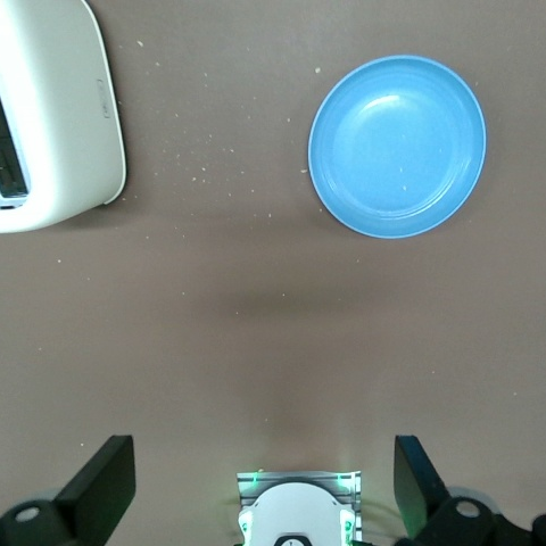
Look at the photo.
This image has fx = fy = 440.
[INFO] side offset the white toaster: Left 8 in.
